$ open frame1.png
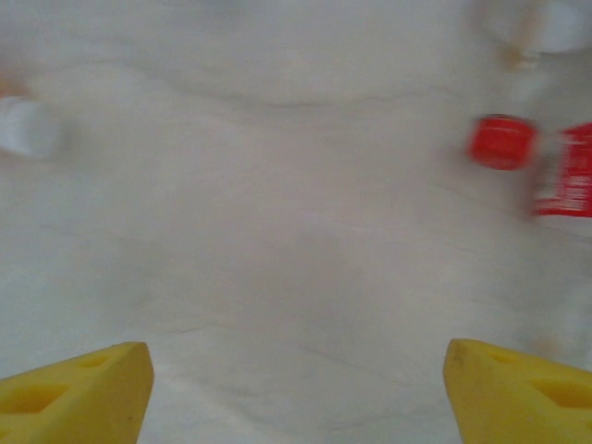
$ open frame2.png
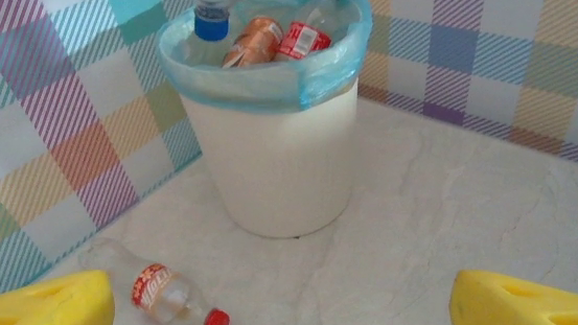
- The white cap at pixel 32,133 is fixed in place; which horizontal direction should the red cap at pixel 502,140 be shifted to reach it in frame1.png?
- Left.
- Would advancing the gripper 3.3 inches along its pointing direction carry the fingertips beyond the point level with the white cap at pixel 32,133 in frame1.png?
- No.
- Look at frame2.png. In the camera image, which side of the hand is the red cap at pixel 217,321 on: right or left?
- Left.
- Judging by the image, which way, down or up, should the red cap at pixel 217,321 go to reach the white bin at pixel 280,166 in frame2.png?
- Up.
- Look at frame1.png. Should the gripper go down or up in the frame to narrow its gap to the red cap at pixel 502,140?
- Up.
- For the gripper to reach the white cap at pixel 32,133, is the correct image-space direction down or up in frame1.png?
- Up.
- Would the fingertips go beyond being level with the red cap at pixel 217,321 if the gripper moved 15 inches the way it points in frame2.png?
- Yes.
